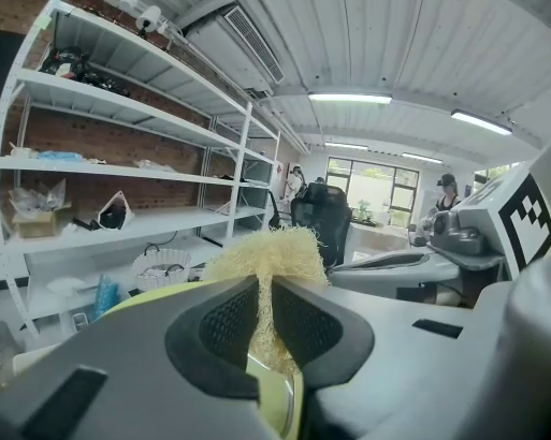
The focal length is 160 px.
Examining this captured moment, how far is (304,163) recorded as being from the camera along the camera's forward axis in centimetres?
596.2

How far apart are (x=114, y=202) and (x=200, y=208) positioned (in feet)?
3.867

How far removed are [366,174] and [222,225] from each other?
5250 millimetres

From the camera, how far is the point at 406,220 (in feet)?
17.181

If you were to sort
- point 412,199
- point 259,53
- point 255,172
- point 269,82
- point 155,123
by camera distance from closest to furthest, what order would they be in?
point 155,123 → point 259,53 → point 269,82 → point 255,172 → point 412,199

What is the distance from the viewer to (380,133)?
11.651 ft

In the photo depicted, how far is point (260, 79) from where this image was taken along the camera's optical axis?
186.5cm

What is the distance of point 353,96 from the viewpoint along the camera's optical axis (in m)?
1.771

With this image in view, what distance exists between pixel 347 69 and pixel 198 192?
284.9 cm

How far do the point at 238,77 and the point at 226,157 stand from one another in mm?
1277

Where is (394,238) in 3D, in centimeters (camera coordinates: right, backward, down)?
(121.8, -149.9, 21.9)

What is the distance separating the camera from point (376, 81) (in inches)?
69.72

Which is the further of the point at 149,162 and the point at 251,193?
the point at 251,193

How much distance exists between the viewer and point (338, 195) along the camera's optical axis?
1.295 meters

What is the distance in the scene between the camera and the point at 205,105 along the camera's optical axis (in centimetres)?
152.6

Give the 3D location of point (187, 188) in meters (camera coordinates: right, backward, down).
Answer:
(-1.172, -1.960, -0.404)

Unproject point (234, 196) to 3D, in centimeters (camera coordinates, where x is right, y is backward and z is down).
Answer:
(-48.9, -189.9, -27.4)

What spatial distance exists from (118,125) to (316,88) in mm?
2881

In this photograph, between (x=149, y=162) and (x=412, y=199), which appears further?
(x=412, y=199)

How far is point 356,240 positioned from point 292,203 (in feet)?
2.750

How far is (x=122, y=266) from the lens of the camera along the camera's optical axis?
3.531 ft

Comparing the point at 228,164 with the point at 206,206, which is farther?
the point at 228,164

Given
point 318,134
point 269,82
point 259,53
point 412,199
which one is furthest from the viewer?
point 412,199
